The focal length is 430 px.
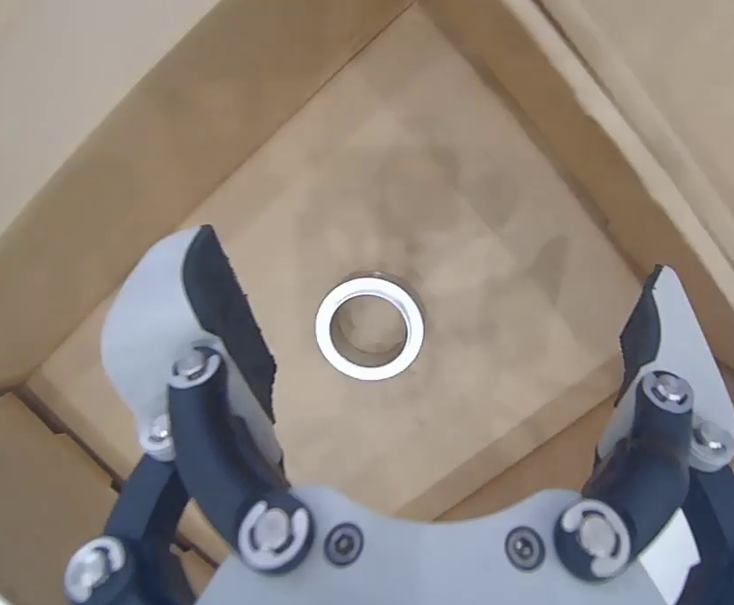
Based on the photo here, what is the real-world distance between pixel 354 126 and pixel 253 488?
156mm

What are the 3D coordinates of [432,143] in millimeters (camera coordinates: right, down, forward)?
(29, -70, 181)

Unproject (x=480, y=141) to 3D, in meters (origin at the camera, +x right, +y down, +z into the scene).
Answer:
(0.049, -0.071, 0.176)

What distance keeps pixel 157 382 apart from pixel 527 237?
15.6cm

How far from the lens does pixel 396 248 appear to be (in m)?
0.198

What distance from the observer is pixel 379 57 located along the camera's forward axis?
17.4cm

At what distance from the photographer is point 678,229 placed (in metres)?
0.116

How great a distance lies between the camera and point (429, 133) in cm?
18.0

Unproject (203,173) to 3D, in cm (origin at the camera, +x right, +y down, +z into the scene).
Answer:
(-7.1, -5.6, 19.0)

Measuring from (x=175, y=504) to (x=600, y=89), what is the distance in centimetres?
14.6

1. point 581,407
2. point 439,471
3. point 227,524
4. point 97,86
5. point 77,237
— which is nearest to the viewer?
point 227,524

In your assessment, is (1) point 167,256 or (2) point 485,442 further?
(2) point 485,442

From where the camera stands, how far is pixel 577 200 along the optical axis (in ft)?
0.574

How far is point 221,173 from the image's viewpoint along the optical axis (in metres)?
0.199

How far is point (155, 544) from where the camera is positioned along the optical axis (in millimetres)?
80

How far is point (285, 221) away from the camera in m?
0.205

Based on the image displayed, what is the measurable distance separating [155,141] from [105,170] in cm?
2.0

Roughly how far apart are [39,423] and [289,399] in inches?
5.38

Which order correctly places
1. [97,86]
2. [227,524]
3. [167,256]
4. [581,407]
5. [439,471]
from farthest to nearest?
[439,471], [581,407], [97,86], [167,256], [227,524]

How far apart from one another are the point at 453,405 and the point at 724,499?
0.150 meters

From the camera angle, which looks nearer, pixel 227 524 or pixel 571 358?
pixel 227 524

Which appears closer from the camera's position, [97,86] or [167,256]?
[167,256]

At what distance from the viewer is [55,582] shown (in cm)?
22.4
